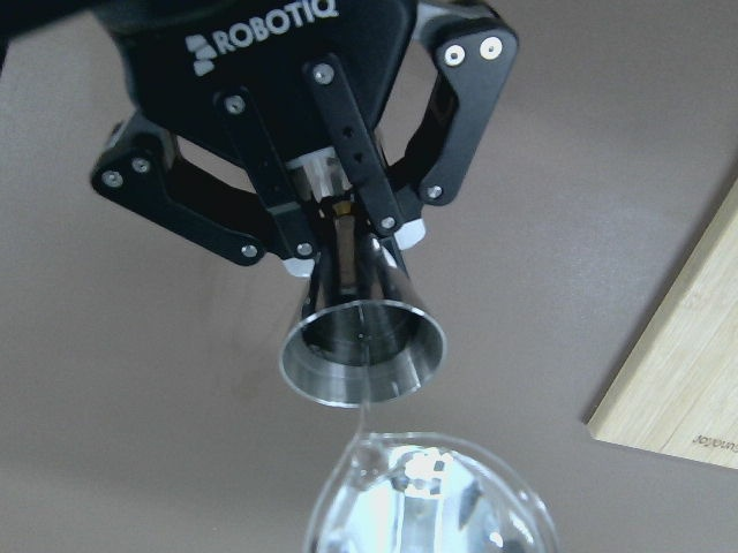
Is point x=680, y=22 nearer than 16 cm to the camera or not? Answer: no
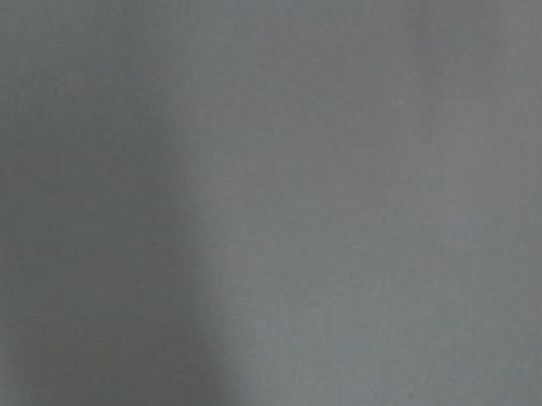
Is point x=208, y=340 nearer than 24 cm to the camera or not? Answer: no
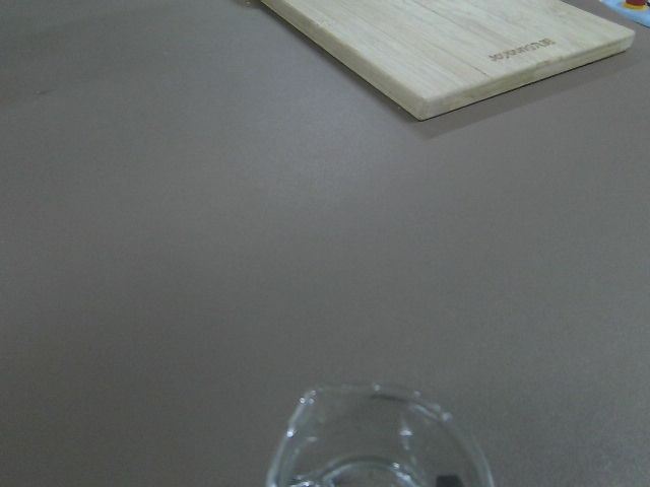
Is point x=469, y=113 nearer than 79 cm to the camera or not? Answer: yes
